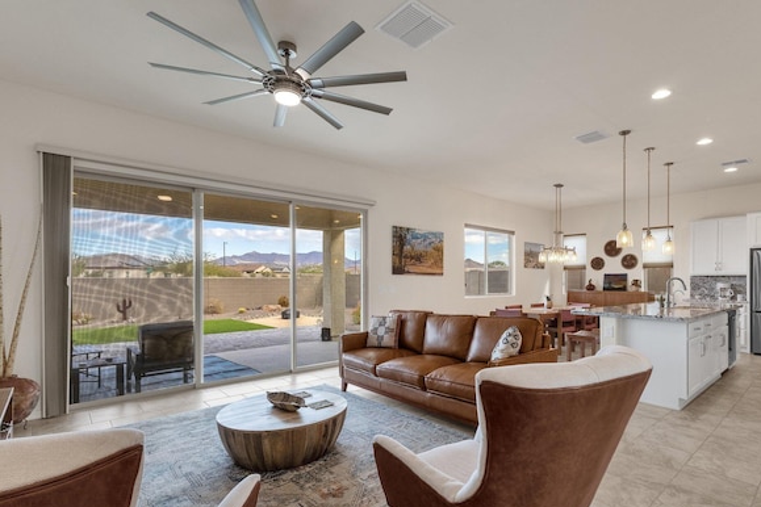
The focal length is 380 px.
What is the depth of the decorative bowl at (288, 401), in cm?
274.6
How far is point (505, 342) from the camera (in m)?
3.343
